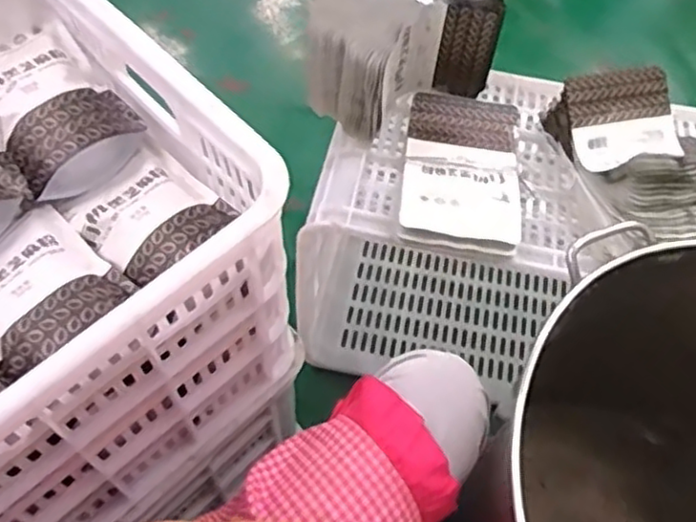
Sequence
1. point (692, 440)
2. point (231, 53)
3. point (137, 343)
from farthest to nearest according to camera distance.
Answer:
1. point (231, 53)
2. point (692, 440)
3. point (137, 343)

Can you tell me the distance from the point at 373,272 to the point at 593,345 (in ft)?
1.29

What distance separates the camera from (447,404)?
624 mm

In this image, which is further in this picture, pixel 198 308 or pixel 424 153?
pixel 424 153

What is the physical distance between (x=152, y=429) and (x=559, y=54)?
1.42 metres

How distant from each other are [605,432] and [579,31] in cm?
106.6

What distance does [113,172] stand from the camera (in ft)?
2.07

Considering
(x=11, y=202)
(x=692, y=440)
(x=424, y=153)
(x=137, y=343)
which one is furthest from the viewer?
(x=692, y=440)

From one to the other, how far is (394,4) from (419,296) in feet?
1.83

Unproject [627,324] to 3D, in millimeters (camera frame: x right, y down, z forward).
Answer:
(446, 101, 1096)

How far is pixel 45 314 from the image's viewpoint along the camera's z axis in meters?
0.52

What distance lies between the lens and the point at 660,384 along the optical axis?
1059mm

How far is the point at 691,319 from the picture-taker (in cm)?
102.2

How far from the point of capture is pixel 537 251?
32.59 inches

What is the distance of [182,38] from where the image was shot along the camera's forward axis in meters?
1.58

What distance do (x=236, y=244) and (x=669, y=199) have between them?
498mm

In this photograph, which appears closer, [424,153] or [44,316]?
[44,316]

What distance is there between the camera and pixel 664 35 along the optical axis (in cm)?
178.5

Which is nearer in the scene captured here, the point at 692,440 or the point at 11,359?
the point at 11,359

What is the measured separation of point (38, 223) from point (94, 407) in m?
0.17

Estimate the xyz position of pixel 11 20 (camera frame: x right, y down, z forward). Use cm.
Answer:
(-33.3, -23.9, 68.1)

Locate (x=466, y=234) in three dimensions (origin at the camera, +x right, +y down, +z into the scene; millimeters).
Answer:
(133, -30, 771)

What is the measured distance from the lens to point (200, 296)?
537 mm
